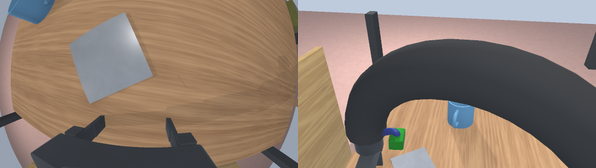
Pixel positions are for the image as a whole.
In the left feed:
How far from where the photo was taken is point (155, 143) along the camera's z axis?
5.68 inches

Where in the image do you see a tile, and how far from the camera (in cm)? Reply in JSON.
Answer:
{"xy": [109, 58], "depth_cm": 13.0}

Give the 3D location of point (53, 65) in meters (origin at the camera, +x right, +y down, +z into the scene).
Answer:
(-0.158, -0.031, 0.134)

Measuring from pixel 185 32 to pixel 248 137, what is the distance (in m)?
0.240

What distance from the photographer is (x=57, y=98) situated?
13.9 centimetres

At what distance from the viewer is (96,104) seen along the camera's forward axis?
0.456 ft

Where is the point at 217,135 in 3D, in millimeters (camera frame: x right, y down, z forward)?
(113, 84, 144)

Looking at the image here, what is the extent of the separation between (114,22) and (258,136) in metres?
0.364

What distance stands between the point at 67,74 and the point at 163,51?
142mm

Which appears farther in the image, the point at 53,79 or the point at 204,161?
the point at 53,79

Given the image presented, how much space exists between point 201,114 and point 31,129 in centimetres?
248.1

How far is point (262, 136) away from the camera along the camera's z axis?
0.148 meters

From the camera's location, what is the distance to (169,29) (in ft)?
0.424

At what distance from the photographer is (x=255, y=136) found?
0.480 ft

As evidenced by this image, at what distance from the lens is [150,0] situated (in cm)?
12.5

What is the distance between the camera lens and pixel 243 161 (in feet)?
3.588
